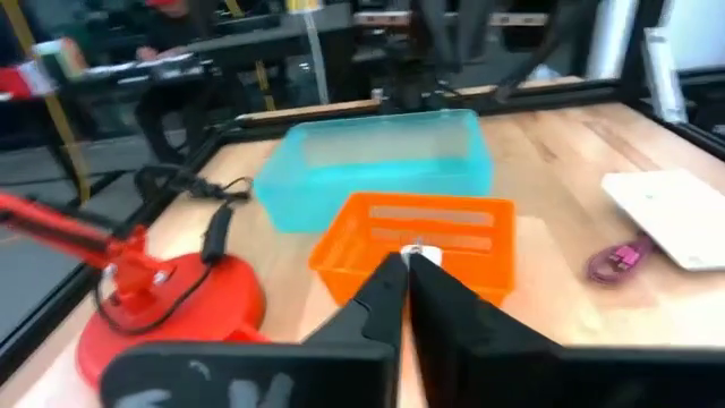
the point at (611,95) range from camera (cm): 63
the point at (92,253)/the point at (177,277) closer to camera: point at (92,253)
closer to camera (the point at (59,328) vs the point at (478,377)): point at (478,377)
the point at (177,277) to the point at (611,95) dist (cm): 71
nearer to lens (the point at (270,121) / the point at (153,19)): point at (270,121)
